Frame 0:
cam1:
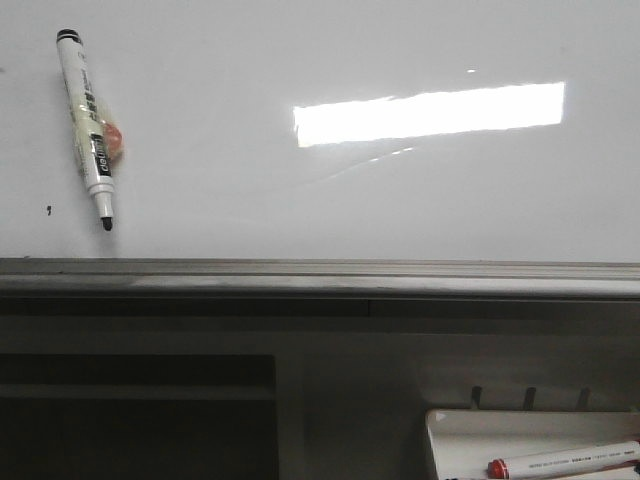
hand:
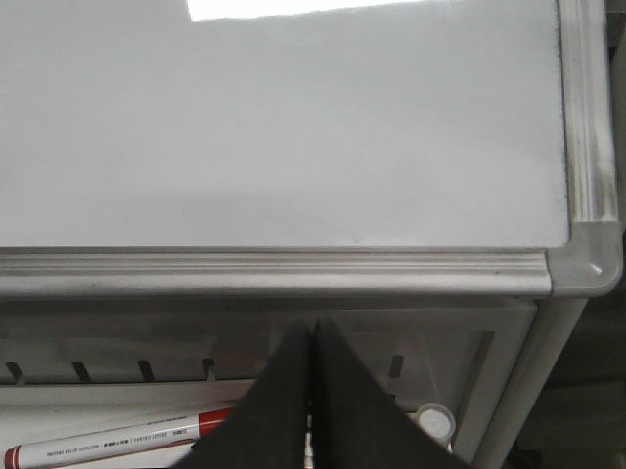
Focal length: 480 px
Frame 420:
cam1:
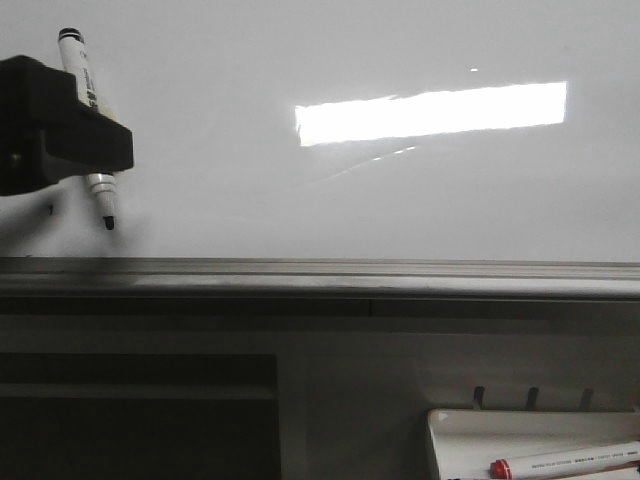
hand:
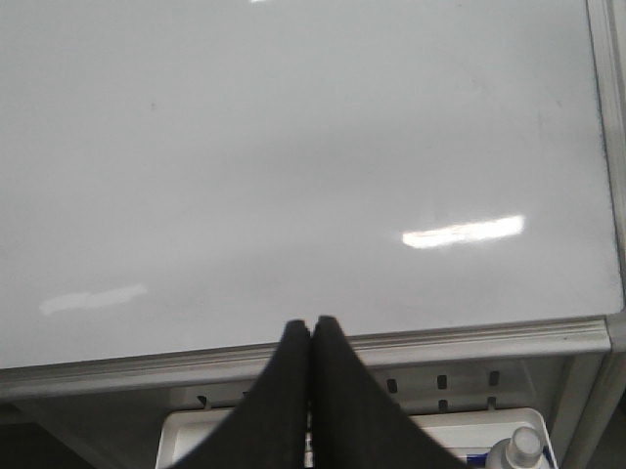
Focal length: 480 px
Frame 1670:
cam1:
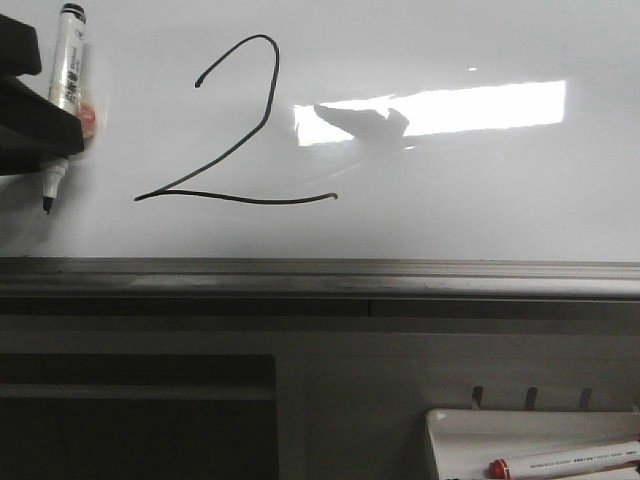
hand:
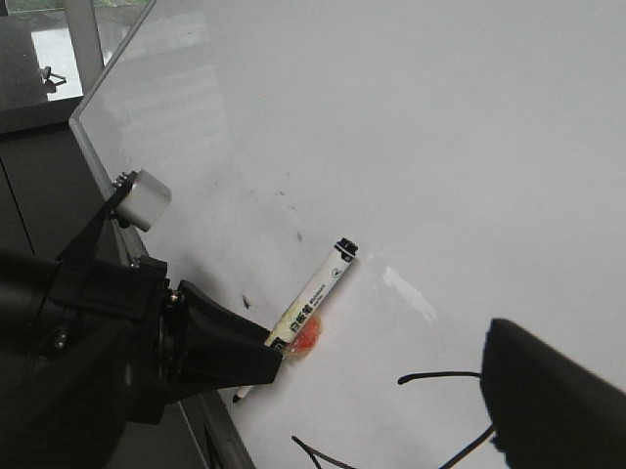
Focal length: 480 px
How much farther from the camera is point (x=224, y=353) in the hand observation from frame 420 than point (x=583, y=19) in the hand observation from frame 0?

8.5cm

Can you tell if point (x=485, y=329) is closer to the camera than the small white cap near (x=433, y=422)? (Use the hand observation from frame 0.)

No

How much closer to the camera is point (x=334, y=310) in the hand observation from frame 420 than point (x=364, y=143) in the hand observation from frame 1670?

7.5cm

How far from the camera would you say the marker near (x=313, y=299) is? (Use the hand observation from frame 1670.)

31.3cm

